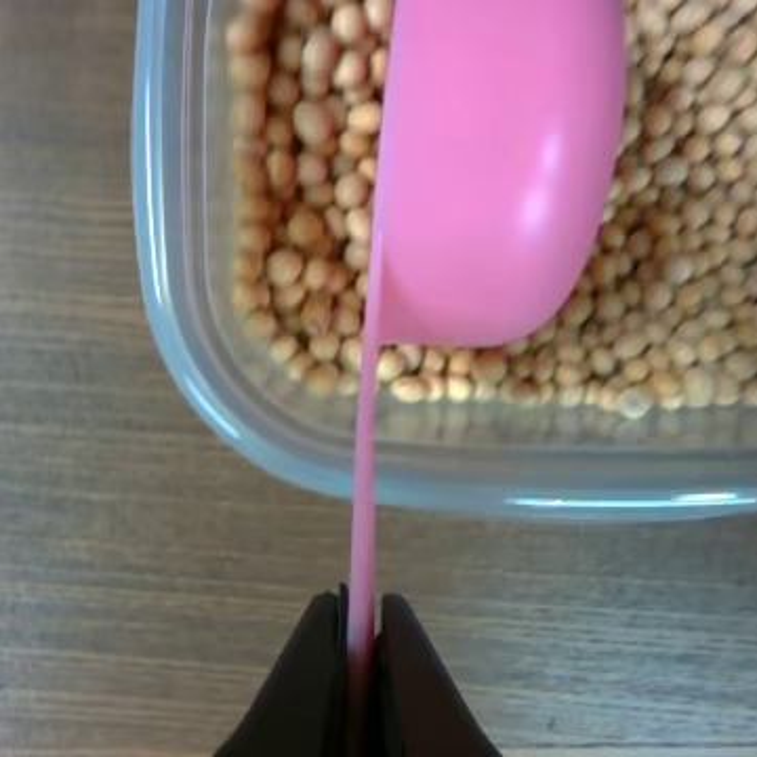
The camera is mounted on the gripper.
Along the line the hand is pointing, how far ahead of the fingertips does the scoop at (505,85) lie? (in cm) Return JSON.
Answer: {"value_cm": 3.9}
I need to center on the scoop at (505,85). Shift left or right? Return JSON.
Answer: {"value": "right"}
